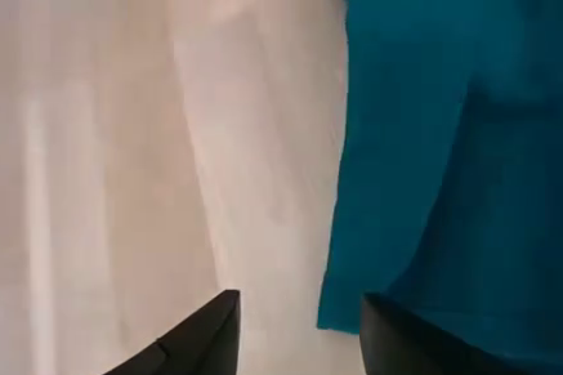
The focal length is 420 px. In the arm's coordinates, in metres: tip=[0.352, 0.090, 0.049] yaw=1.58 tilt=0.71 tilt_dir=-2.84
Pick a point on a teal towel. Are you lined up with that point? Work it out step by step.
Teal towel: at (501, 213)
Spot straight below the gripper: (323, 332)
Error right in the picture ≈ 0.070 m
Error up in the picture ≈ 0.041 m
Picture right, in the arm's axes = (cos(yaw), sin(yaw)) = (cos(1.58), sin(1.58)) = (-0.009, 1.000)
Picture up, in the arm's axes = (-sin(yaw), cos(yaw)) = (-1.000, -0.009)
Move = error right × picture right + error up × picture up = 0.070 × (-0.009, 1.000) + 0.041 × (-1.000, -0.009) = (-0.042, 0.070) m
Target = tip + move = (0.352, 0.090) + (-0.042, 0.070) = (0.310, 0.160) m
Distance to move = √((-0.042)² + 0.070²) = 0.082 m
Lined up (within 0.02 m)? 0.082 ≥ 0.02, so no
